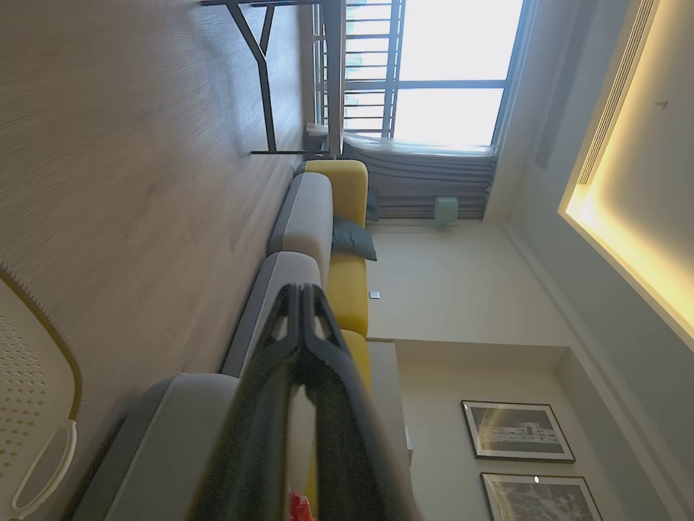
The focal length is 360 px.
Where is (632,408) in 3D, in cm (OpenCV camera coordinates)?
(170.9, 89.0, 226.1)

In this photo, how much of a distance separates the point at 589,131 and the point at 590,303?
1.268m

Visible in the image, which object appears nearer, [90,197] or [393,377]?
[90,197]

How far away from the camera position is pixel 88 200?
24.90 inches

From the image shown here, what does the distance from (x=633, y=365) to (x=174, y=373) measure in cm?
268.6

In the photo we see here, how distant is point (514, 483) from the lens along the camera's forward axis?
2204mm

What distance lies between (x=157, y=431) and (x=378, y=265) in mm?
2860

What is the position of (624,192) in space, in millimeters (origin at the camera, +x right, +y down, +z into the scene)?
(1877, -462, 2535)

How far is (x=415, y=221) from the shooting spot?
13.641 feet

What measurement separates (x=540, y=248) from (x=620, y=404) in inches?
59.92

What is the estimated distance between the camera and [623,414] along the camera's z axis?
2.256 metres

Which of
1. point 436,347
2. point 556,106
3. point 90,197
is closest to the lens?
point 90,197

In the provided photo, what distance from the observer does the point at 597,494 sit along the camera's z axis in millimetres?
2170

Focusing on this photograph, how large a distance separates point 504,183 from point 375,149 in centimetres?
141.4

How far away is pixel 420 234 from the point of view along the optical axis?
12.932ft

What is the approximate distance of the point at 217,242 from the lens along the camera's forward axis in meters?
1.318

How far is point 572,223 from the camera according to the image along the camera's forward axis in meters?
2.895

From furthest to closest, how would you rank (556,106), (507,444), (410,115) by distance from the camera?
(410,115) > (556,106) > (507,444)

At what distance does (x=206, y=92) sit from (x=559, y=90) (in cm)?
324.8

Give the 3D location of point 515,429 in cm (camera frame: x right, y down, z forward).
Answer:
(111.0, 112.4, 248.0)

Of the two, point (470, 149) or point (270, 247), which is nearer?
point (270, 247)

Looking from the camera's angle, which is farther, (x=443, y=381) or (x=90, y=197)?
(x=443, y=381)

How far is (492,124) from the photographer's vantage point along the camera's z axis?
374.6 centimetres
